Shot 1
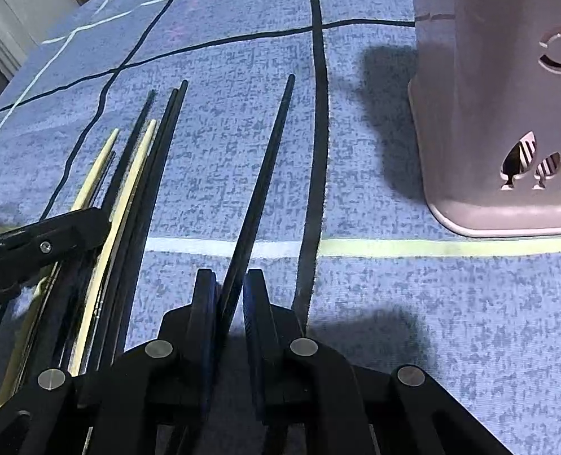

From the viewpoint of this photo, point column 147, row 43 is 25.9 centimetres away.
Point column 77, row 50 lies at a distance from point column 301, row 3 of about 26.2 centimetres.
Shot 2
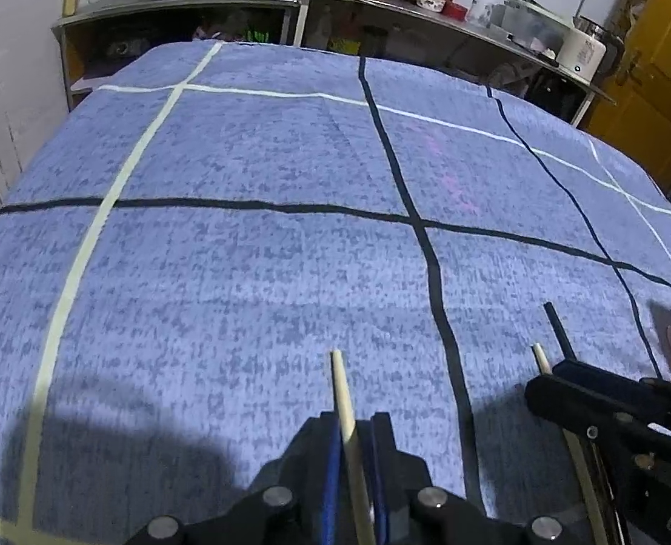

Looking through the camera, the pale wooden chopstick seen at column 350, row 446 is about 11.3 centimetres away.
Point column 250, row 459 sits 10.5 centimetres from the camera.
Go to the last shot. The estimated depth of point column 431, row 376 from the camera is 13.8 centimetres.
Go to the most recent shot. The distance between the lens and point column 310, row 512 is 6.9 centimetres.
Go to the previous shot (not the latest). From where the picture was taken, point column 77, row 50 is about 30.6 centimetres away.
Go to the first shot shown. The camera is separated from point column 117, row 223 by 15.7 centimetres.
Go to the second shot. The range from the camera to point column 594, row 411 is 10.7 centimetres.
